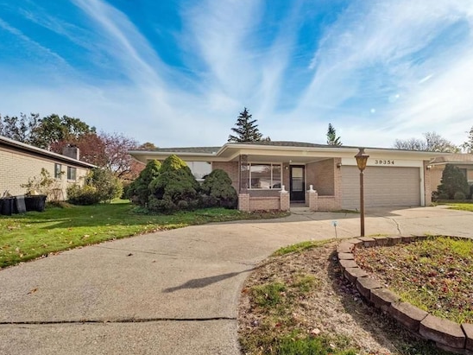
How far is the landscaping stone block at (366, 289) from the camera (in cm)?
327.0
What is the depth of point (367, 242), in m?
5.24
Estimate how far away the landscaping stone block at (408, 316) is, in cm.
261.7
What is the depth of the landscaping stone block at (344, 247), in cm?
478.5
